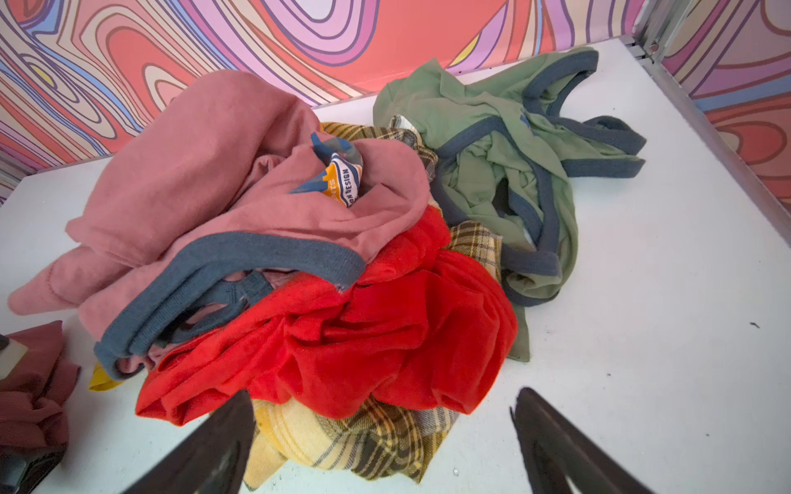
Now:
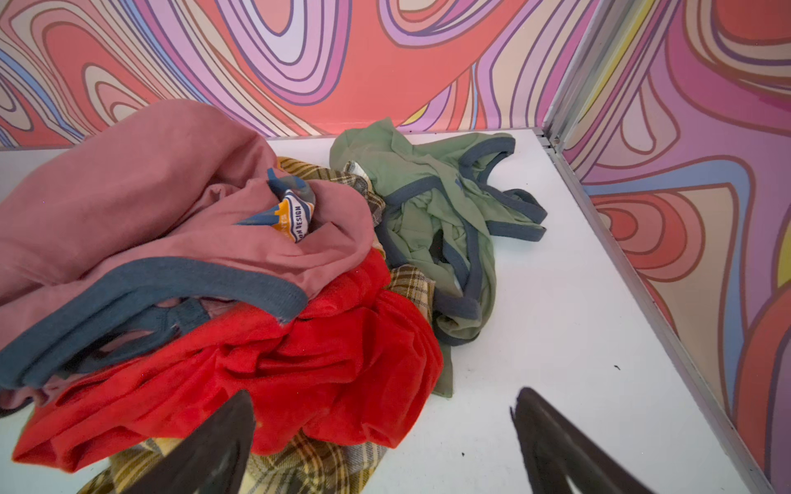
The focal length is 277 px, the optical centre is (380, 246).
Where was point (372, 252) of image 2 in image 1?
[429, 209]
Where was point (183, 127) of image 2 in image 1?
[224, 99]
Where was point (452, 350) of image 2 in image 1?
[527, 311]
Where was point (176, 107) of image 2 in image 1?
[216, 80]
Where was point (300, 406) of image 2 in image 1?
[367, 372]
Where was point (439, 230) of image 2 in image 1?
[503, 178]
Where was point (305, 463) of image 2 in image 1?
[378, 426]
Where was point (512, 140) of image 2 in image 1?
[594, 53]
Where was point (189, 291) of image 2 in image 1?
[250, 264]
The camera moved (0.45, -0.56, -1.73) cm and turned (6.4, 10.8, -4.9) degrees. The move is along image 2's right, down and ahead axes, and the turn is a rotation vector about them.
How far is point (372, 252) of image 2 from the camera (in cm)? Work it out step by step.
In image 1: (429, 209)
Lens distortion: small
With the camera's turn undone = (429, 209) rotated by (-6.4, -10.8, 4.9) degrees = (378, 243)
Disparity in y = 243 − 252 = -9 px, too small to triangulate
Depth by eye ≈ 23.9 cm
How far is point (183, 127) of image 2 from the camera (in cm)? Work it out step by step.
In image 1: (224, 99)
Lens distortion: small, but non-square pixels can throw off triangulation
Depth by eye ≈ 19.2 cm
